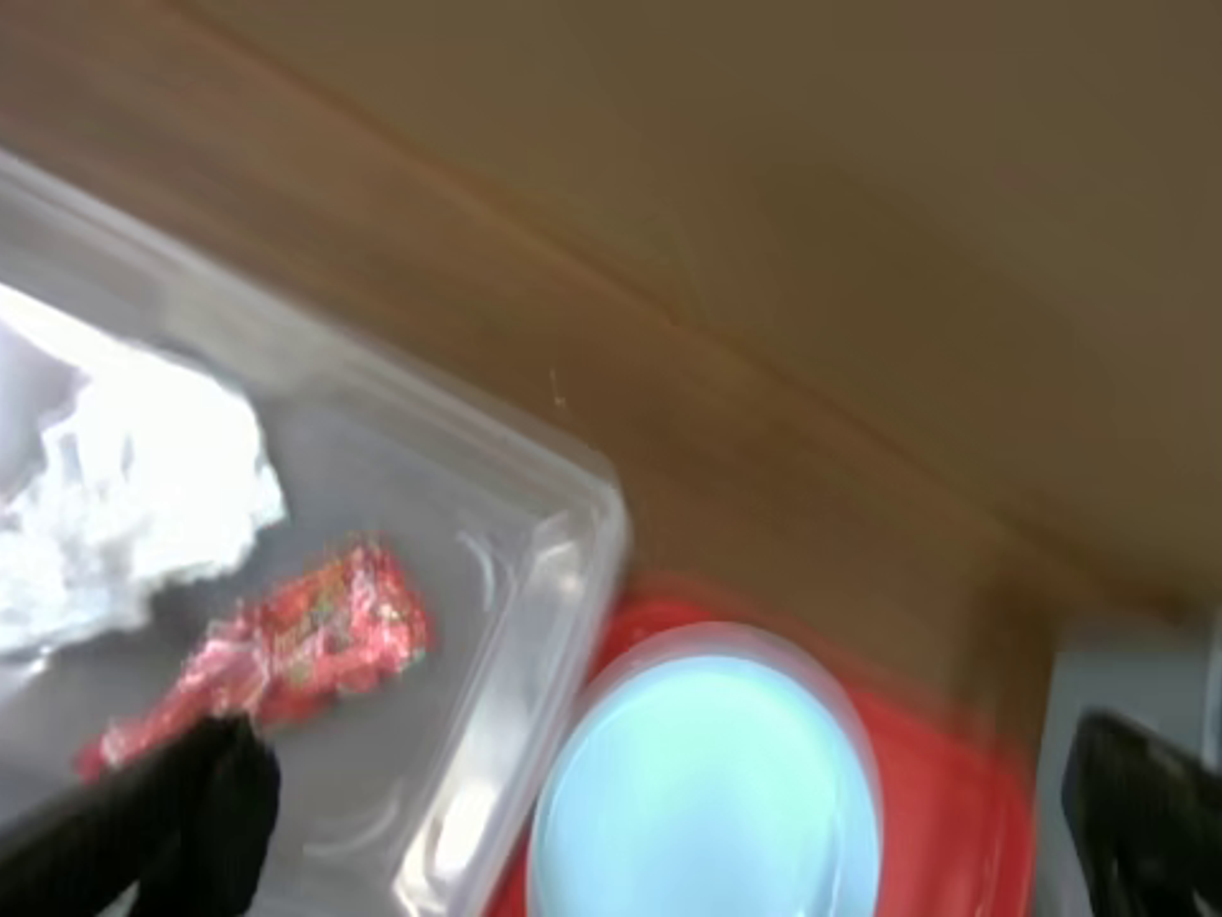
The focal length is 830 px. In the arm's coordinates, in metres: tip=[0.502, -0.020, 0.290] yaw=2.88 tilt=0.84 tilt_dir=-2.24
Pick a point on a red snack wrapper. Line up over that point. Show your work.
Red snack wrapper: pixel (309, 645)
Going straight down, the gripper lands at: (385, 722)
Error right in the image ≈ -0.035 m
Error up in the image ≈ 0.030 m
Image right, in the arm's axes = (cos(yaw), sin(yaw)) = (cos(2.88), sin(2.88)) = (-0.966, 0.259)
Image up, in the arm's axes = (-sin(yaw), cos(yaw)) = (-0.259, -0.966)
Move = error right × image right + error up × image up = -0.035 × (-0.966, 0.259) + 0.030 × (-0.259, -0.966) = (0.026, -0.038) m
New position = tip + move = (0.502, -0.020) + (0.026, -0.038) = (0.528, -0.058) m
Length of the move = √(0.026² + (-0.038)²) = 0.046 m
Lined up already (within 0.02 m)? 0.046 ≥ 0.02, so no
